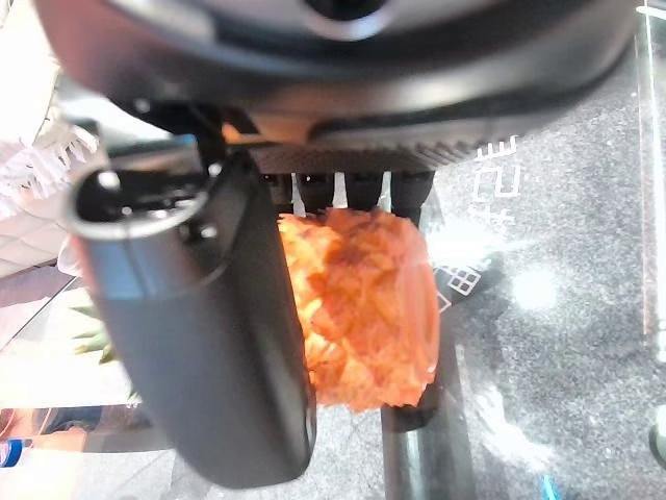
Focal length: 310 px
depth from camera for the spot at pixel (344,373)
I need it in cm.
9.4 centimetres
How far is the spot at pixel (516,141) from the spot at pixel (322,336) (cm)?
18.5 centimetres
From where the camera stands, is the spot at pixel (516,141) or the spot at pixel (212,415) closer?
the spot at pixel (212,415)
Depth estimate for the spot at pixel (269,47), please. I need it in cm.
4.6 centimetres
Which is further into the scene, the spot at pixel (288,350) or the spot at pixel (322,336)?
the spot at pixel (322,336)
